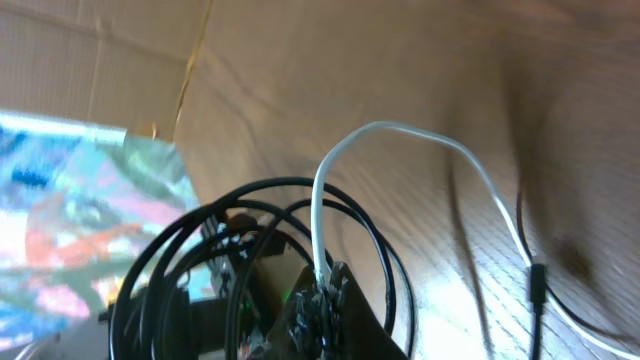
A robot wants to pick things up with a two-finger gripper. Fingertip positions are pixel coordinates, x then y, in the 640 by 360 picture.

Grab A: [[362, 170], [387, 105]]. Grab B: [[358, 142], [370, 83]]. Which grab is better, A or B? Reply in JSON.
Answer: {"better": "A", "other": "finger_hits_object"}

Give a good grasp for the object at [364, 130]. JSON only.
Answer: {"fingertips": [[365, 158], [377, 114]]}

